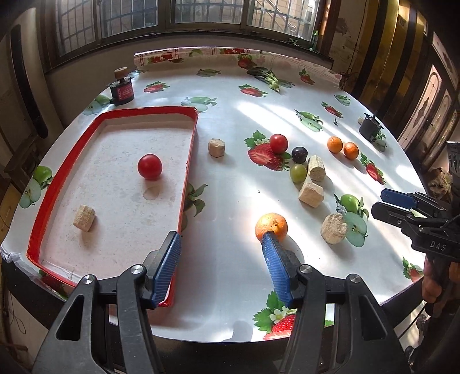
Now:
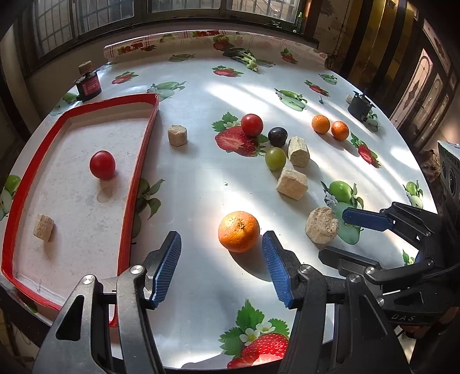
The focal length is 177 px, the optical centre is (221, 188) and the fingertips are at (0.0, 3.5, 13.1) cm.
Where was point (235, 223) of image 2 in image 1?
[271, 221]
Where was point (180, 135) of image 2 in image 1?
[220, 148]
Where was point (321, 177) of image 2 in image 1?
[334, 190]
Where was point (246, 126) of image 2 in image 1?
[274, 144]
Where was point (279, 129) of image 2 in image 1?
[301, 149]
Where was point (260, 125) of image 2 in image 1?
[286, 144]
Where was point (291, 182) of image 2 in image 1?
[311, 193]
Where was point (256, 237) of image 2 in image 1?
[285, 233]
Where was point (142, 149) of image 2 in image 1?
[189, 157]
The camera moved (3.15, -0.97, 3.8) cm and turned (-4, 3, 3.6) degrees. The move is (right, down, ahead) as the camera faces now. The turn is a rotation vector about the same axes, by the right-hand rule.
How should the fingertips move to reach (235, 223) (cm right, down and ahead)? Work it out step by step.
In image 1: (271, 221)
Lens distortion: too large to triangulate
Depth: about 13.7 cm
Right of the camera = (x - centre x) * depth / focal length = (235 - 221) * 13.7 / 177 = 1.1 cm
Down from the camera = (y - centre y) * depth / focal length = (223 - 188) * 13.7 / 177 = 2.7 cm
From the fingertips = (right, down, depth) - fingertips = (1.1, 2.7, 13.7) - (0.0, 3.5, 13.1) = (1.1, -0.8, 0.6) cm
If I closed now, would that point be between the fingertips? maybe
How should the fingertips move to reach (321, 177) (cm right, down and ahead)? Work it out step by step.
In image 1: (334, 190)
Lens distortion: too large to triangulate
Depth: about 21.0 cm
Right of the camera: about 13.4 cm
Down from the camera: about -1.6 cm
From the fingertips = (right, down, depth) - fingertips = (13.4, -1.6, 21.0) - (0.0, 3.5, 13.1) = (13.4, -5.1, 7.9) cm
If I closed now, would that point be between the fingertips? no
